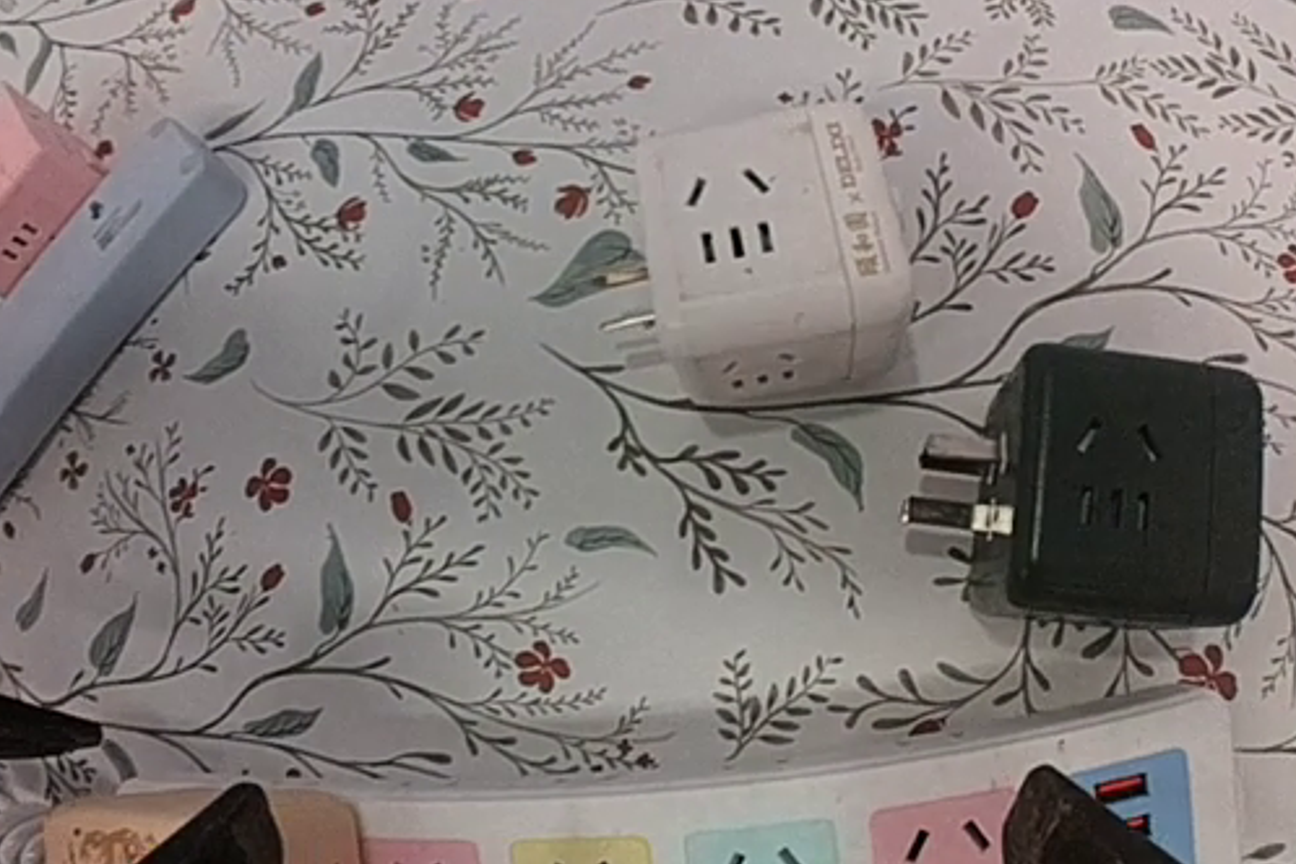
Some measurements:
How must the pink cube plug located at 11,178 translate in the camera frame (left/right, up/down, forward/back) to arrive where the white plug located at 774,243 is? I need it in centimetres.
right 24.9 centimeters, down 4.1 centimeters, back 6.5 centimeters
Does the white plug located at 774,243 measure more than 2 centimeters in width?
yep
